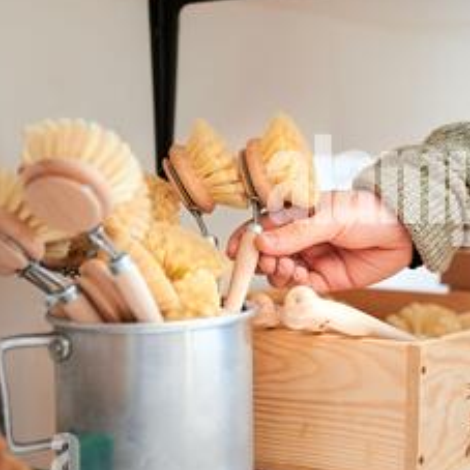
1. Is the metal pot at (152, 402) nearer than 200 centimetres to the camera or not?
yep
2. Looking at this photo, is the round scrub brush at (85, 193) farther from the camera than the wooden crate at (421, 394)?
nope
3. Is distance camera to pixel (174, 346) smaller than 140 centimetres?
yep
4. Pixel (154, 114): more than 190 centimetres from the lens or not?
nope
5. Distance, the wooden crate at (421, 394) to the metal pot at (152, 402), in centimeters?
The distance is about 21.5 centimetres.
6. closer to camera: pixel (307, 261) or pixel (160, 346)?
I'd say pixel (160, 346).
7. how far is it pixel (160, 346) to the round scrub brush at (85, 193)
Use centimeters.
11.5 centimetres or so.
